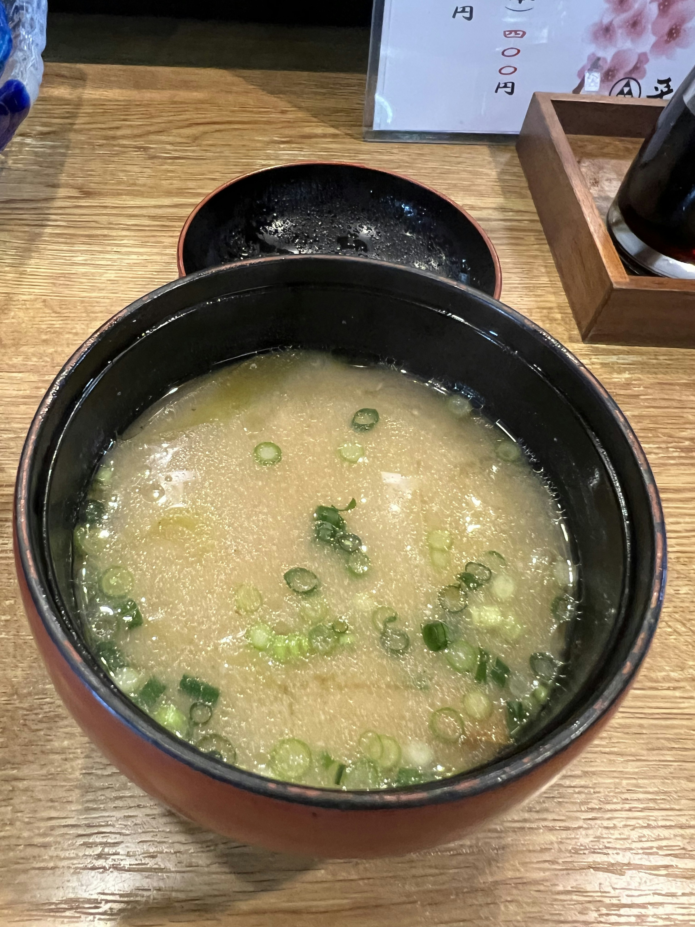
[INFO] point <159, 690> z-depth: 17.0 centimeters
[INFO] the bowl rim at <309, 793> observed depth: 12.7 centimeters
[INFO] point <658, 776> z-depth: 19.0 centimeters
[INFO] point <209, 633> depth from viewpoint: 17.9 centimeters
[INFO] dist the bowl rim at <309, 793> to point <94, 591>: 7.7 centimeters
